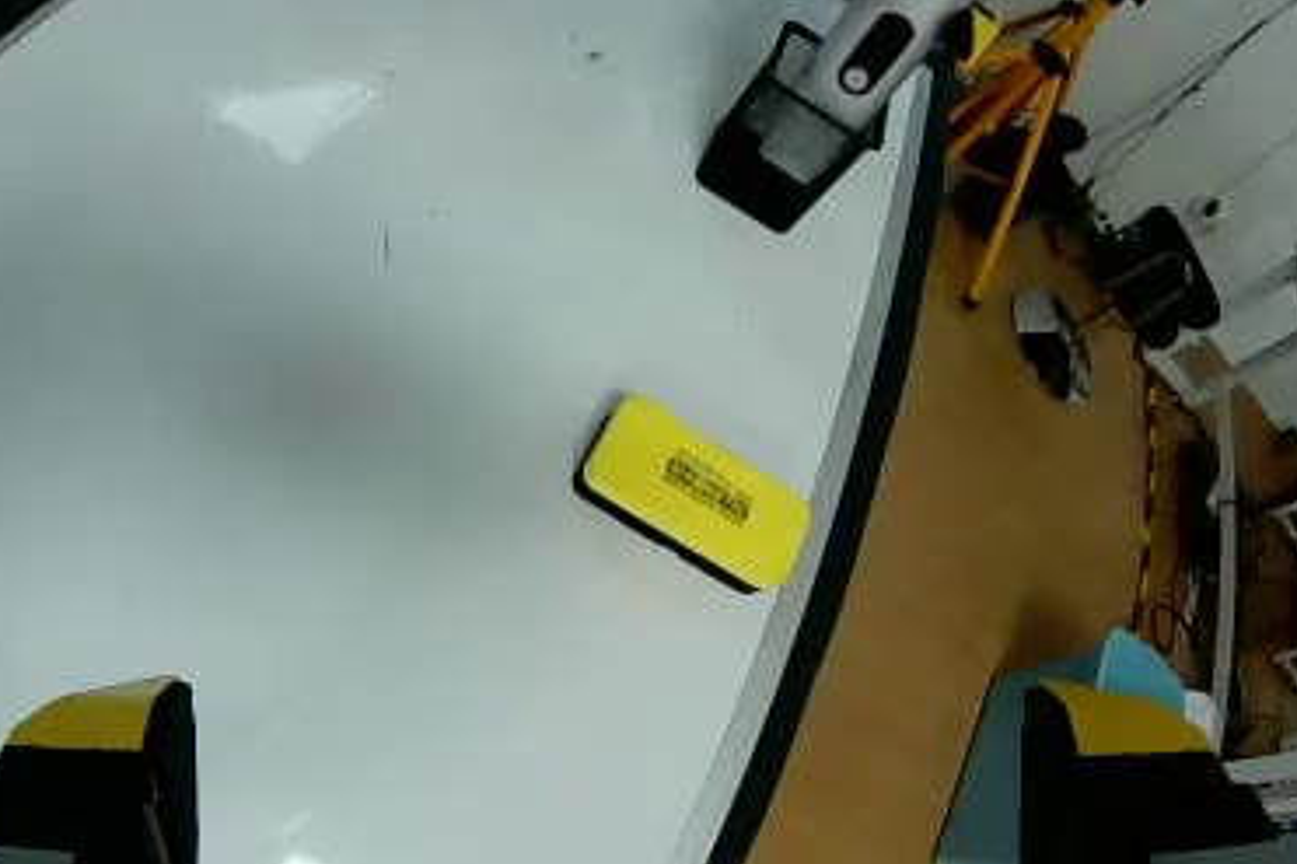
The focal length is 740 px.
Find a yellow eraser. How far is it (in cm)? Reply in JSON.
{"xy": [655, 473], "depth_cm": 32.9}
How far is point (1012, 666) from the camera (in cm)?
135.6
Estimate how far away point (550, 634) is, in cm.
30.7
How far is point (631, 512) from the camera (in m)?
0.319
